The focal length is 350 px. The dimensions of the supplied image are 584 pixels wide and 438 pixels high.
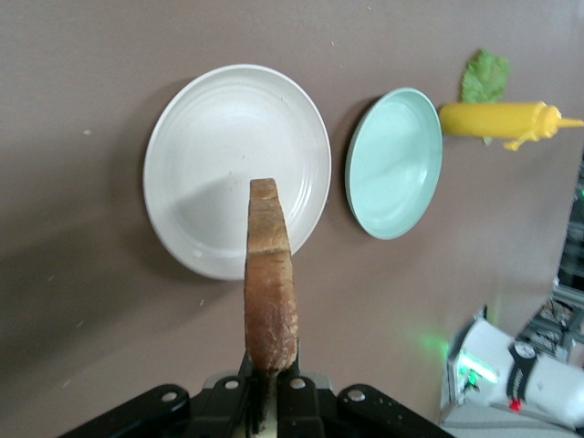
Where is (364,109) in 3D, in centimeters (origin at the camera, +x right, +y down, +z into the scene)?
(8.7, -14.3, 44.5)

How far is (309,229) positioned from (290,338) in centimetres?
28.4

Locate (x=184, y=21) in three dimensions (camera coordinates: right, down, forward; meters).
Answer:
(-0.091, -0.165, 0.288)

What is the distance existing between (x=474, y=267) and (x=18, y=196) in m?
0.825

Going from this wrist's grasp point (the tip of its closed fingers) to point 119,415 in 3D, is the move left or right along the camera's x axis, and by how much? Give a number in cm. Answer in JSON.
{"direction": "left", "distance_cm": 4.0}

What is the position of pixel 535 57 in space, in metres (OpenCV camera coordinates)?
(0.506, -0.350, 0.739)

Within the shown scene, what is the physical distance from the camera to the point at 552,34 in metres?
0.767

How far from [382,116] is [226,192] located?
24.4 centimetres

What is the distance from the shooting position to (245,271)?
0.421 ft

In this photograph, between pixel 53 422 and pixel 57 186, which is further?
pixel 53 422

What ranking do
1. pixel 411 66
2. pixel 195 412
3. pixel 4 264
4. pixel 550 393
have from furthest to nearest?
pixel 550 393 > pixel 411 66 > pixel 4 264 > pixel 195 412

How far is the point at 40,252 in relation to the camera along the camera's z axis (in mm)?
262

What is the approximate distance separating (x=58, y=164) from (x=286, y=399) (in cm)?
24.6

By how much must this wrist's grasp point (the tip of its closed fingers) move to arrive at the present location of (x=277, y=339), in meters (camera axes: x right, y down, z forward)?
(0.005, -0.024, -0.048)

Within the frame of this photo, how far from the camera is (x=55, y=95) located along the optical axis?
0.807 feet

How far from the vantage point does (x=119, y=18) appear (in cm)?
25.9

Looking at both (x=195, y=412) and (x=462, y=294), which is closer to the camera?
(x=195, y=412)

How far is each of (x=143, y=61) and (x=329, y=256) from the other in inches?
12.08

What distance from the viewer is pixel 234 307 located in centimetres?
39.0

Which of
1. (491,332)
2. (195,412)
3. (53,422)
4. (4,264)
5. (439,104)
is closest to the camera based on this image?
(195,412)

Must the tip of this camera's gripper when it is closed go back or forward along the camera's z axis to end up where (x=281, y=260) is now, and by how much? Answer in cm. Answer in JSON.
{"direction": "back", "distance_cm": 3.5}

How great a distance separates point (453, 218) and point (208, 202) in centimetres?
51.3

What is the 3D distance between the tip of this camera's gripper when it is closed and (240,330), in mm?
252

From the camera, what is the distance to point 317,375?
0.428 feet

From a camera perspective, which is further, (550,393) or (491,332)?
(491,332)

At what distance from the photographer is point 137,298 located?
0.318 meters

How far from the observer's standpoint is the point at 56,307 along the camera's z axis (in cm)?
27.8
